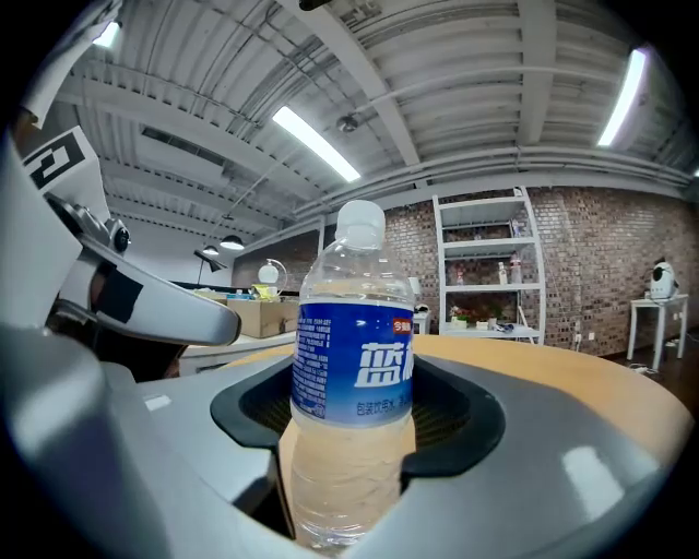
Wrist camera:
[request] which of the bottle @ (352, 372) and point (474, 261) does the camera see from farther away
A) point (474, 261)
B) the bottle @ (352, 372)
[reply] A
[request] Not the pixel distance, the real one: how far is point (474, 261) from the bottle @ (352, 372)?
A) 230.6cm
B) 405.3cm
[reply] A
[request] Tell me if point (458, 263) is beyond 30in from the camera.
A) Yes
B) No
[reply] A
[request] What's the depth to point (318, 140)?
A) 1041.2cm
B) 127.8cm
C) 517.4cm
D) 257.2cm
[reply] B
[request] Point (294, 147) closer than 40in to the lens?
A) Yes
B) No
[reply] B
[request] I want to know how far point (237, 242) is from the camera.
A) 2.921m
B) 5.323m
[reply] A
